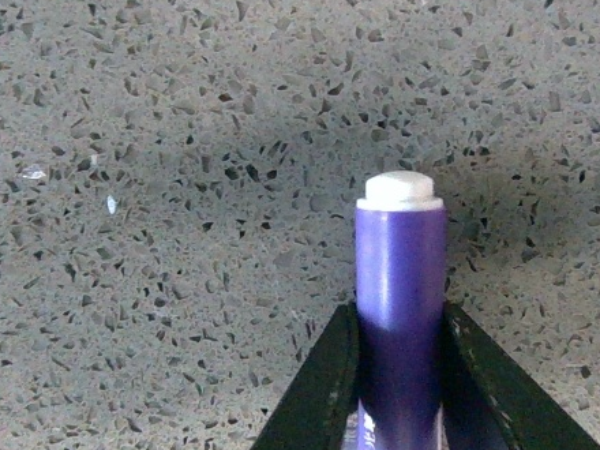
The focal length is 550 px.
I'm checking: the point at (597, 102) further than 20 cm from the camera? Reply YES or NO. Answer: NO.
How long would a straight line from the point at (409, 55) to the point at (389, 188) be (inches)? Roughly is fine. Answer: About 1 in.
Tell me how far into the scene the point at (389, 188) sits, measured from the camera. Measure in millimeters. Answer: About 91 mm.
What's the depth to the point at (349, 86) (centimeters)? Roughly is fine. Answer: About 10 cm.
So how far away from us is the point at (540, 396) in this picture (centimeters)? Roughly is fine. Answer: About 7 cm.
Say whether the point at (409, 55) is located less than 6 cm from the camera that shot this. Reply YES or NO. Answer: NO.
